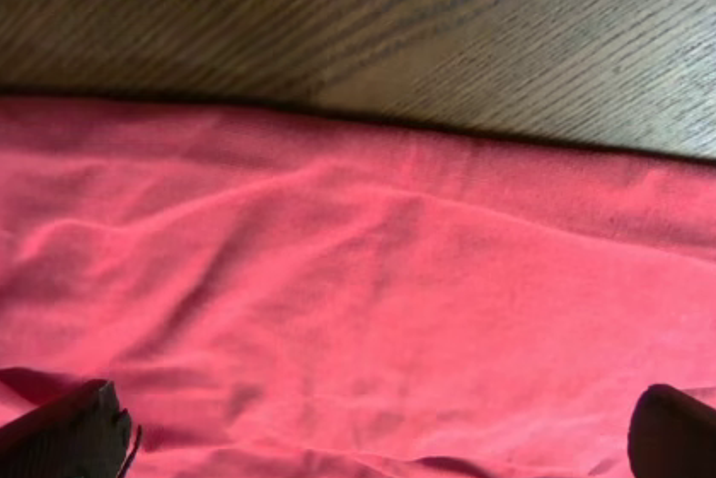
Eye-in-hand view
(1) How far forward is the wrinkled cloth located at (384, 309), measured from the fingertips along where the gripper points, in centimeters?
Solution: approximately 9.1 centimeters
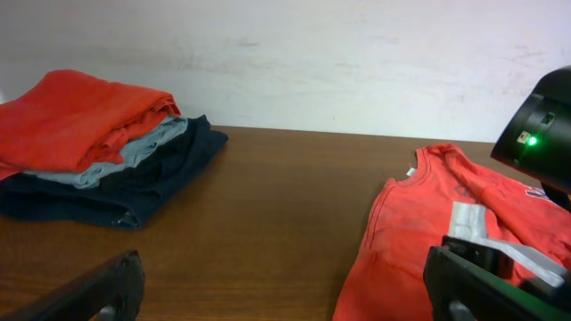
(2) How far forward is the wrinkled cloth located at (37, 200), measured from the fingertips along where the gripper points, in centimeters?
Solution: approximately 21.6 centimeters
